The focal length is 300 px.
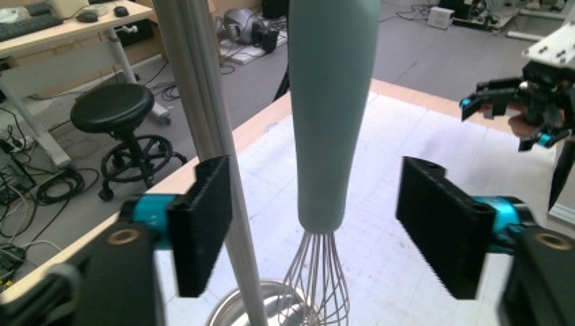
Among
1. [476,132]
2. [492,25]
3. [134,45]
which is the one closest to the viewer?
[476,132]

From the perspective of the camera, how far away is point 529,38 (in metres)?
2.49

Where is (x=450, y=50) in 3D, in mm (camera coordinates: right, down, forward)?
(1321, -906, 2365)

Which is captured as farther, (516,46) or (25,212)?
(516,46)

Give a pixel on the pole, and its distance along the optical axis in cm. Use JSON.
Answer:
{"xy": [204, 102], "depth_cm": 12.6}

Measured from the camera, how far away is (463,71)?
2.11 metres

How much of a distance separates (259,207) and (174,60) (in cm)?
39.6

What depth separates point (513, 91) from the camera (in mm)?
438

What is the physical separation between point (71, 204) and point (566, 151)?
68.20 inches

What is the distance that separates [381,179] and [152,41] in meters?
2.58

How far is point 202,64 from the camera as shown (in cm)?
11.6

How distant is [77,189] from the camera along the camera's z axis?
4.590 feet

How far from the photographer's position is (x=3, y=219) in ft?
4.29

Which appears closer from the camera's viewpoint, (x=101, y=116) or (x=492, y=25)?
(x=101, y=116)

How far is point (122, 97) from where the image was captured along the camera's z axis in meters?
1.18

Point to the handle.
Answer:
[331,102]

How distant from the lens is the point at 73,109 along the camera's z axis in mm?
1131

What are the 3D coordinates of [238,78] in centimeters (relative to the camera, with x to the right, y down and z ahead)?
(-36.5, -62.4, 216.4)

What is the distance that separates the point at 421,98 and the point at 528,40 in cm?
258.8
